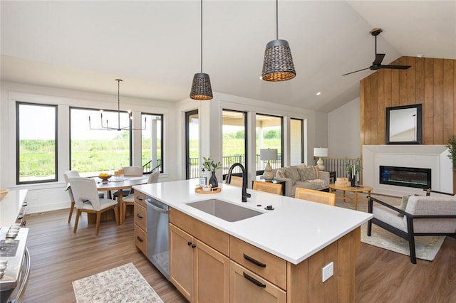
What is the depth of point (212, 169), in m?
2.674
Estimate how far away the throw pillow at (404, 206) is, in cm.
304.7
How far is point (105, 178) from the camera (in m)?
4.316
